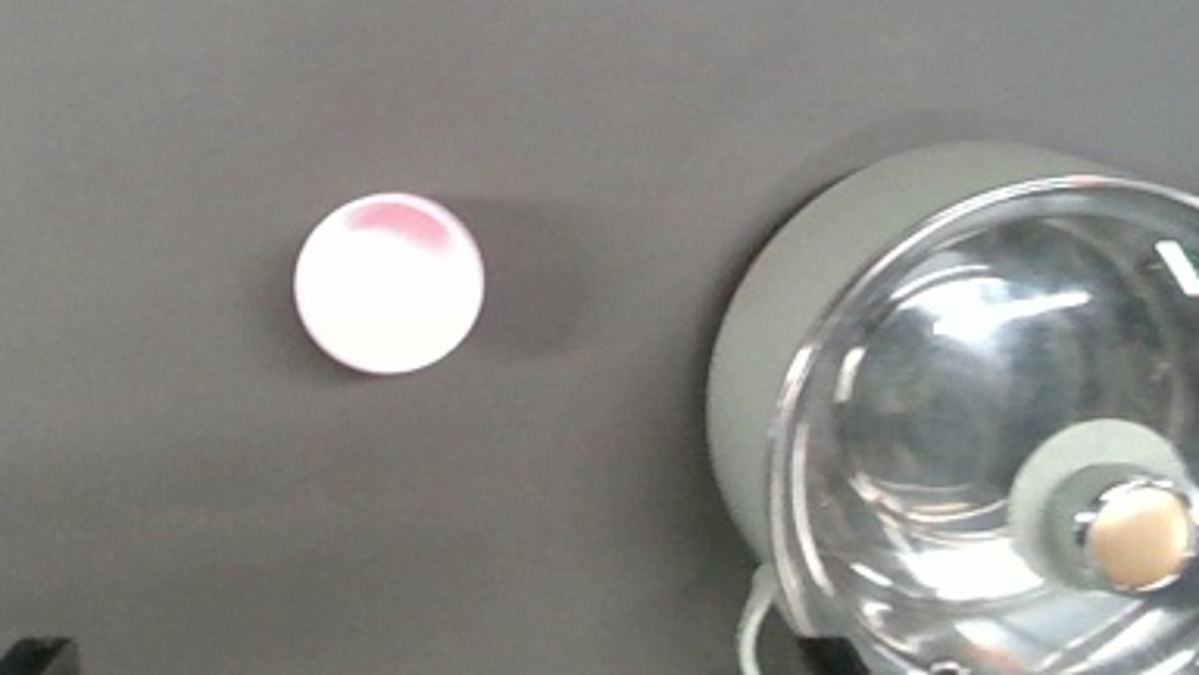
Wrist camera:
If the pale green pot near 791,295 slid sideways at a constant speed, which way, left or right, would get it out of the photo later?

left

To slide the pale pink cup to the horizontal centre of the photo, which way should it move, right or left?

right

After spinning the image half a turn, is the pale pink cup on the right-hand side?

yes

